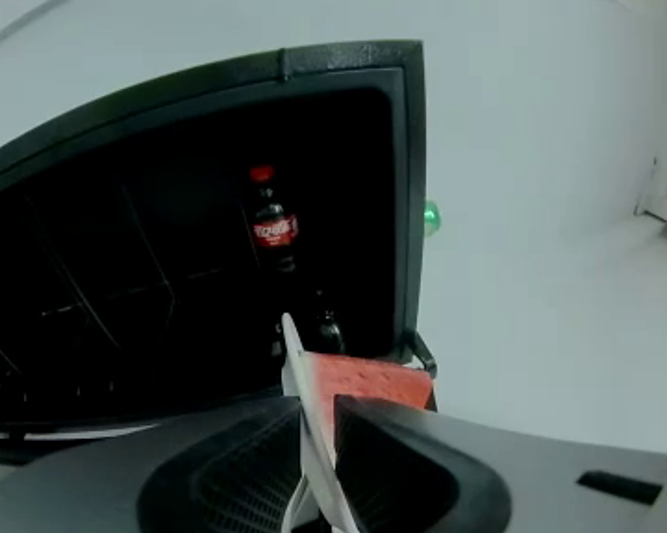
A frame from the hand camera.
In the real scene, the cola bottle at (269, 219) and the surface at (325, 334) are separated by seventeen centimetres, point to point.
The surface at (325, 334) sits thirty-eight centimetres from the camera.
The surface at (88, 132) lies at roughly sixteen centimetres from the camera.
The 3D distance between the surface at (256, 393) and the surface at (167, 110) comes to thirty-two centimetres.
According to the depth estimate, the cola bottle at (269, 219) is thirty-four centimetres from the camera.
